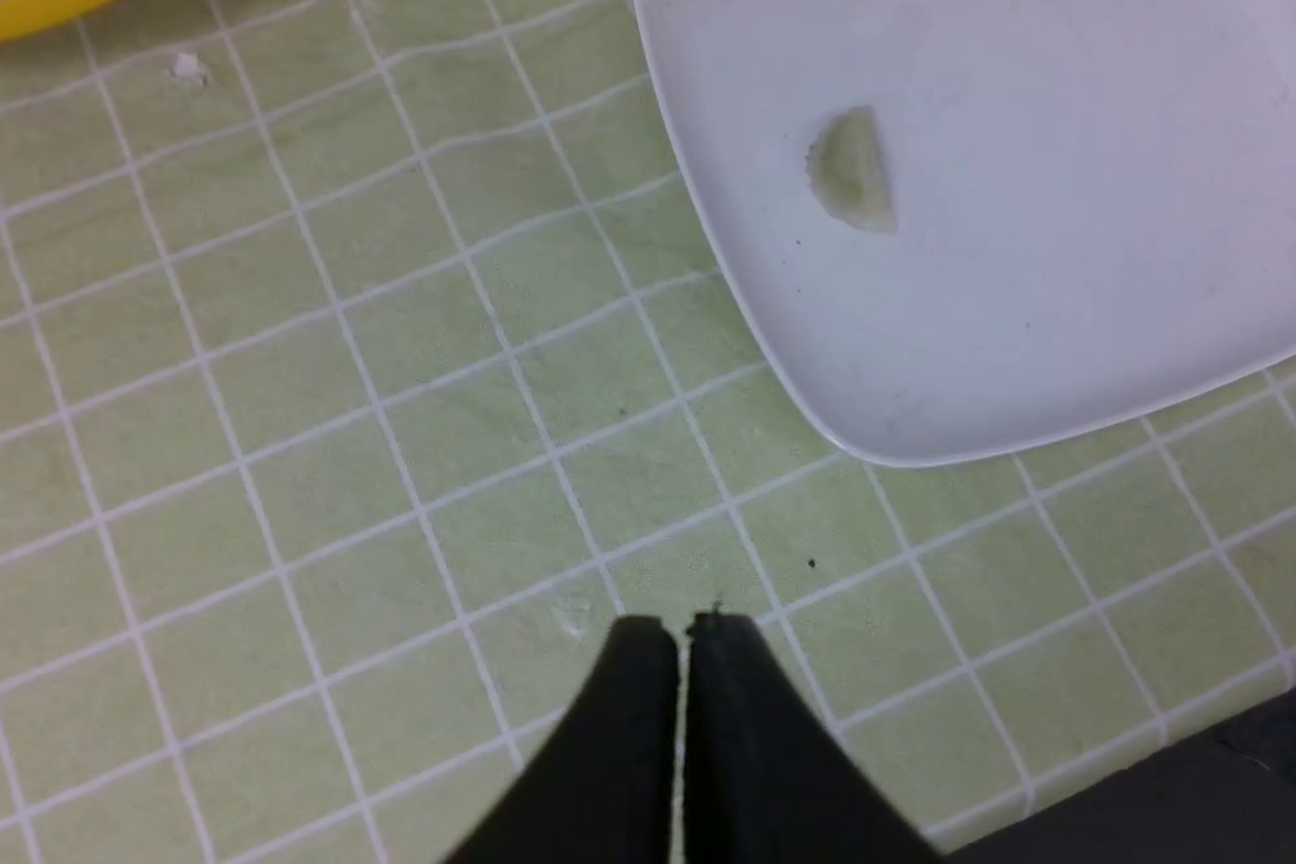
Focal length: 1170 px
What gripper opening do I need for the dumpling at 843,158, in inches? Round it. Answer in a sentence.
A gripper closing on the dumpling at 843,158 needs an opening of about 1 inch.

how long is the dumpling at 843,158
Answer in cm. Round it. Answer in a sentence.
The maximum extent of the dumpling at 843,158 is roughly 4 centimeters.

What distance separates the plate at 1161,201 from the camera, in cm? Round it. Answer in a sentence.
The plate at 1161,201 has a depth from the camera of 42 centimeters.

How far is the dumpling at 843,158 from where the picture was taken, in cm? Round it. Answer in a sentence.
The depth of the dumpling at 843,158 is 42 centimeters.

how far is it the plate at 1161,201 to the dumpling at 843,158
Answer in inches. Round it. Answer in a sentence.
Going straight from the plate at 1161,201 to the dumpling at 843,158 covers 5 inches.

